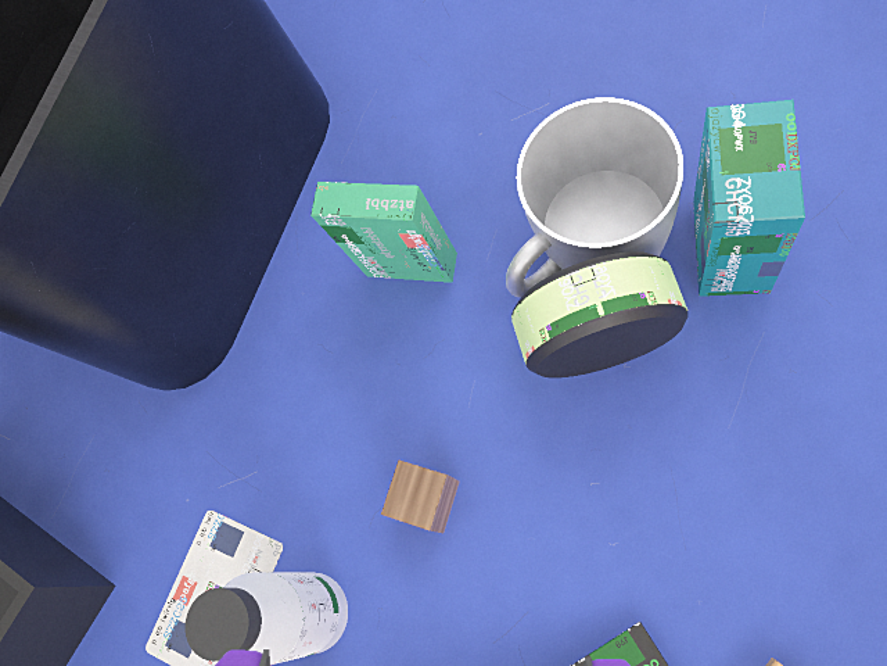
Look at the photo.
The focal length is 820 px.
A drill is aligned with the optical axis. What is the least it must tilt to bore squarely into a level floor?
About 21 deg.

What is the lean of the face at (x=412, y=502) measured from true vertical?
About 90 deg.

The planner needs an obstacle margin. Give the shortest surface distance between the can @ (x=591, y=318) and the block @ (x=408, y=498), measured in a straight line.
About 2.7 inches.

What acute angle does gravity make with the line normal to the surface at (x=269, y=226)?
About 90 deg.

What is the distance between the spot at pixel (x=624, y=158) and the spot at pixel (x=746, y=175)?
About 4.5 inches.

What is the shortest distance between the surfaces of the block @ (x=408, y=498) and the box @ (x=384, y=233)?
About 4.4 inches.

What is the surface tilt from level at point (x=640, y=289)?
About 30 deg.

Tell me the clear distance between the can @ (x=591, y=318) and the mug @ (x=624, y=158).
About 0.2 inches.

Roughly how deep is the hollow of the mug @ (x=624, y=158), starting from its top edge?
About 2.7 inches.

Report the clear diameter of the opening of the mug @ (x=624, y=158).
About 3.1 inches.

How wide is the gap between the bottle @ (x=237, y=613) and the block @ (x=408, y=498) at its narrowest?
About 1.9 inches.

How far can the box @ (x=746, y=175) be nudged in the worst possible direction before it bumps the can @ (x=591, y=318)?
About 0.6 inches.

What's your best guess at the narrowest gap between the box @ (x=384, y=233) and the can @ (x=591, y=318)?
About 2.2 inches.

